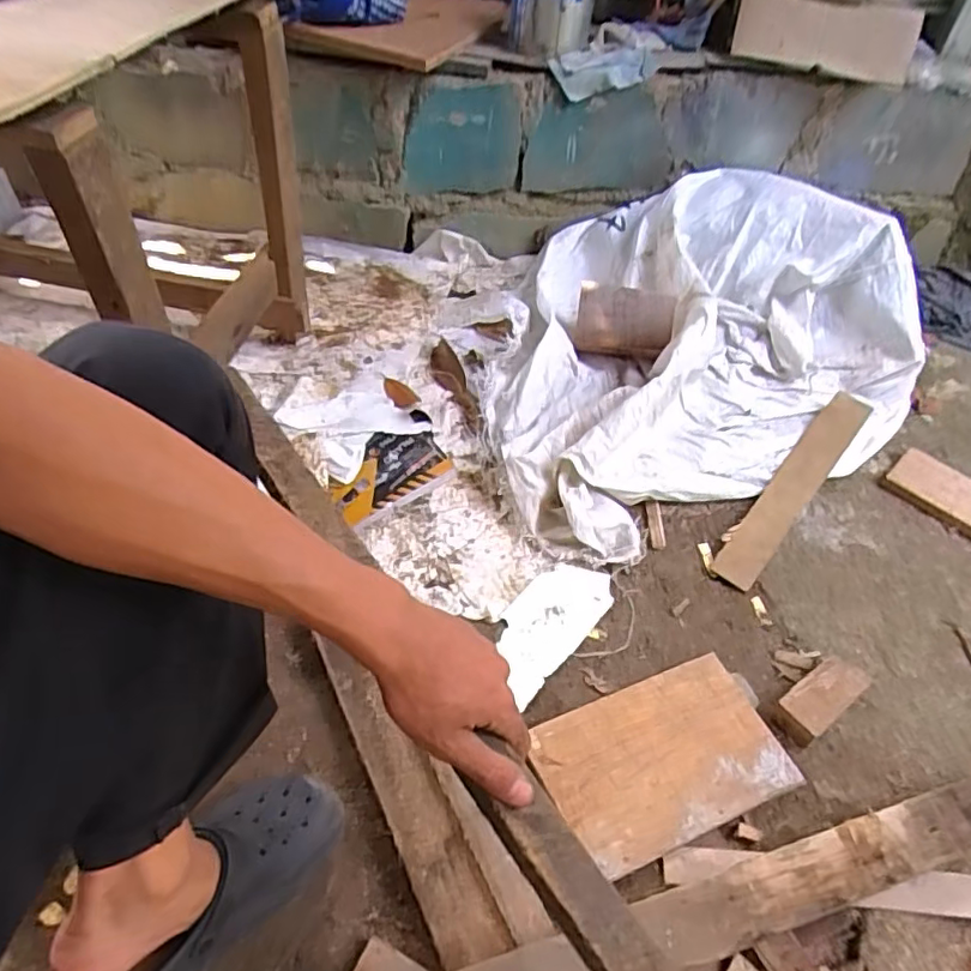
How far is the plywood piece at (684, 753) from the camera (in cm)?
75.9
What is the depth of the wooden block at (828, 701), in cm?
79.2
